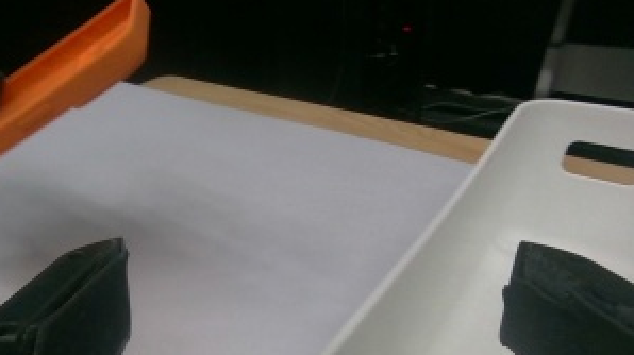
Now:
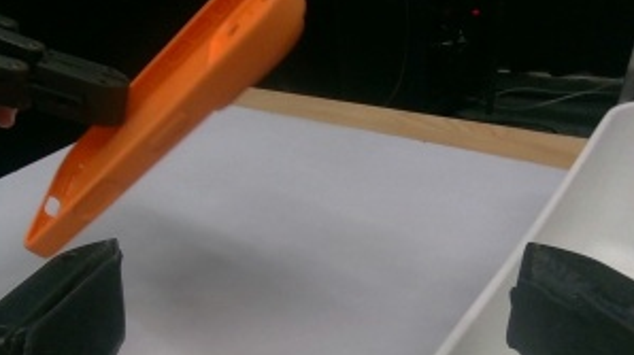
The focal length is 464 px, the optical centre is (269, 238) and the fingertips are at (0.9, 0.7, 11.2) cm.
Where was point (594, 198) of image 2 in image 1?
[504, 185]
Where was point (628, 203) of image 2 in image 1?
[532, 191]
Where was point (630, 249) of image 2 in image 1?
[534, 231]
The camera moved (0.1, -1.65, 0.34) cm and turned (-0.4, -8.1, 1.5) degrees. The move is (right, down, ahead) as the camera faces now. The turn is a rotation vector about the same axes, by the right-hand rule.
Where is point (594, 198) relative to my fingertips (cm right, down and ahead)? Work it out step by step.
Match in image 1: (504, 185)
Lens distortion: small
Corrected for the turn = (504, 185) rotated by (0.4, 8.1, -1.5) degrees = (592, 169)
Disparity in y = 169 - 198 = -29 px
Pixels from centre = 169 - 238 = -69 px
Depth = (focal length * move down - pixels from centre * move ahead) / disparity = (464 * (-1.65) - (-69) * 0.34) / (-29) = (-765.6 - (-23.46)) / (-29) = -742.14 / (-29) = 25.6 cm
Right of the camera ≈ 18.2 cm
Down from the camera ≈ -2.2 cm
From the fingertips = (right, down, depth) - fingertips = (18.2, -2.2, 25.6) - (0.9, 0.7, 11.2) = (17.3, -2.9, 14.4) cm
Would closing now pinch that exact spot? no
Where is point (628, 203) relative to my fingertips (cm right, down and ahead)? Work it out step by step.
Match in image 1: (532, 191)
Lens distortion: small
Corrected for the turn = (532, 191) rotated by (0.4, 8.1, -1.5) degrees = (626, 174)
Disparity in y = 174 - 203 = -29 px
Pixels from centre = 174 - 238 = -64 px
Depth = (focal length * move down - pixels from centre * move ahead) / disparity = (464 * (-1.65) - (-64) * 0.34) / (-29) = (-765.6 - (-21.76)) / (-29) = -743.84 / (-29) = 25.6 cm
Right of the camera ≈ 20.0 cm
Down from the camera ≈ -2.0 cm
From the fingertips = (right, down, depth) - fingertips = (20.0, -2.0, 25.6) - (0.9, 0.7, 11.2) = (19.1, -2.7, 14.4) cm
Would closing now pinch that exact spot? no
